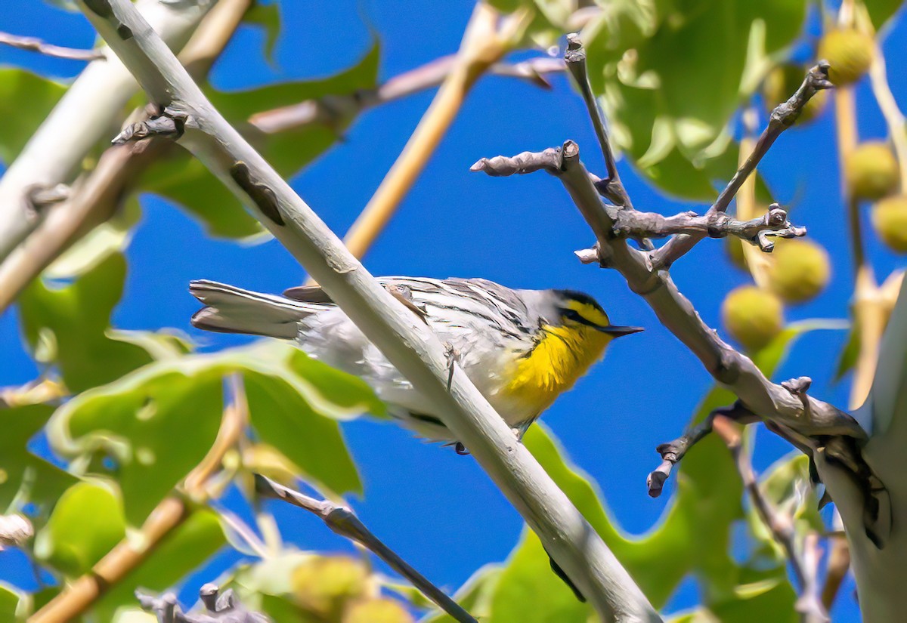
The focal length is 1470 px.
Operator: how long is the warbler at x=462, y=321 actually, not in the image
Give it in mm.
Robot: About 124 mm.
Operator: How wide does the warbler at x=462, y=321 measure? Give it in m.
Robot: I'd estimate 0.044 m.
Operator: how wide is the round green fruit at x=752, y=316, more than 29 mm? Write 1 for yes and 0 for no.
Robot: 0
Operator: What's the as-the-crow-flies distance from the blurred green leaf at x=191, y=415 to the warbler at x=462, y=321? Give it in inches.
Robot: I get 3.2 in.
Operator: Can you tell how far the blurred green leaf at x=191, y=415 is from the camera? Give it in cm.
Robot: It's 38.4 cm away.
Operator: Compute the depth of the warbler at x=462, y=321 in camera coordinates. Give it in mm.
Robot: Looks like 414 mm.
